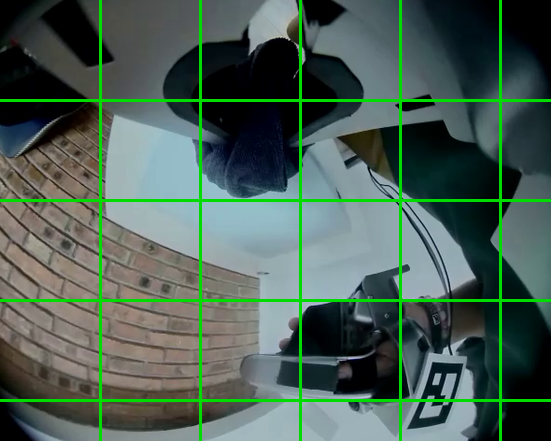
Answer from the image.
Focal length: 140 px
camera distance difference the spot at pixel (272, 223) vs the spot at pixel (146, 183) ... 13.4 cm
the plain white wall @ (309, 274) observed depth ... 68.2 cm
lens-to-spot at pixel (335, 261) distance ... 63.1 cm
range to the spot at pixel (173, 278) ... 42.7 cm
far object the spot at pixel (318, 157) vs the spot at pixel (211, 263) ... The spot at pixel (211, 263)
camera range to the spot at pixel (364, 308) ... 10.6 cm
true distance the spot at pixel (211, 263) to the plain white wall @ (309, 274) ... 47.4 cm
